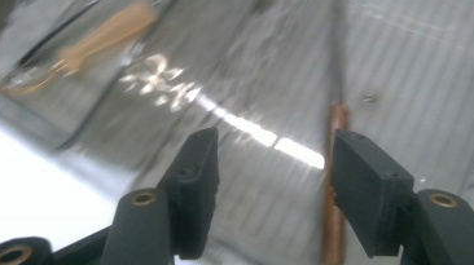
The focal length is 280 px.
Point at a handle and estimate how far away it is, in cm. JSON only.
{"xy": [130, 21], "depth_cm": 22.0}
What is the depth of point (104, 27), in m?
0.221
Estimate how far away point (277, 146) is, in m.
0.195
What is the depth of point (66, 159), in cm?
20.8
